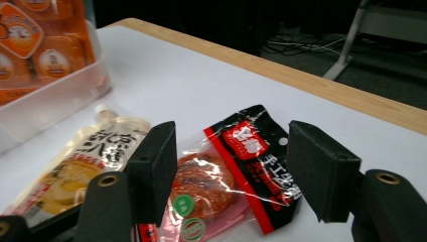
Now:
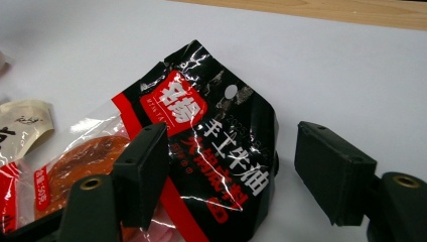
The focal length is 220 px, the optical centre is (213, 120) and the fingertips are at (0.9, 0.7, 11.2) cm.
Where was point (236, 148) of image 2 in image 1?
[285, 173]
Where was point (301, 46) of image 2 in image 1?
[321, 118]
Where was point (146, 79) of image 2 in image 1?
[226, 121]
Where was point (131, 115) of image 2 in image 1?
[217, 143]
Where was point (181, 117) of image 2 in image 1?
[250, 150]
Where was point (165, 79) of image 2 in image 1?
[239, 124]
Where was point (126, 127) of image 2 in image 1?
[217, 150]
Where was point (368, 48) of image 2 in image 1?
[362, 129]
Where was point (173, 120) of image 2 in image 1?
[246, 151]
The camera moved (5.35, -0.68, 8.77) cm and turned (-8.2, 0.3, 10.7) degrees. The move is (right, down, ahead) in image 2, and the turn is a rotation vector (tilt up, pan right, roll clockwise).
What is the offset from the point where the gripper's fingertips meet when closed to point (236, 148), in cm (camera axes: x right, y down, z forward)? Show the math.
Match in image 1: (285, 173)
Lens distortion: small
Corrected for the turn = (285, 173) rotated by (8.2, -0.3, -10.7) degrees = (288, 127)
Shift in x = 288 - 236 = 52 px
Pixels from centre = 288 - 213 = 75 px
Depth = (focal length * move right - pixels from centre * move ahead) / shift = (220 * 5.35 - 75 * 8.77) / 52 = (1177 - 657.75) / 52 = 519.25 / 52 = 10.0 cm
Right of the camera = (x - centre x) * depth / focal length = (236 - 213) * 10.0 / 220 = 1.0 cm
Down from the camera = (y - centre y) * depth / focal length = (148 - 120) * 10.0 / 220 = 1.3 cm
From the fingertips = (right, down, depth) - fingertips = (1.0, 1.3, 10.0) - (0.9, 0.7, 11.2) = (0.1, 0.6, -1.2) cm
Between the fingers? yes
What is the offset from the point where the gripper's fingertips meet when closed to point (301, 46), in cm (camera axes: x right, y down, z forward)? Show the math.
Match in image 1: (321, 118)
Lens distortion: small
Corrected for the turn = (321, 118) rotated by (8.2, -0.3, -10.7) degrees = (316, 66)
Shift in y = 66 - 46 = 20 px
Pixels from centre = 66 - 120 = -54 px
Depth = (focal length * move down - pixels from centre * move ahead) / shift = (220 * (-0.68) - (-54) * 8.77) / 20 = (-149.6 - (-473.58)) / 20 = 323.98 / 20 = 16.2 cm
Right of the camera = (x - centre x) * depth / focal length = (301 - 213) * 16.2 / 220 = 6.5 cm
Down from the camera = (y - centre y) * depth / focal length = (46 - 120) * 16.2 / 220 = -5.4 cm
From the fingertips = (right, down, depth) - fingertips = (6.5, -5.4, 16.2) - (0.9, 0.7, 11.2) = (5.6, -6.1, 5.0) cm
Between the fingers? no
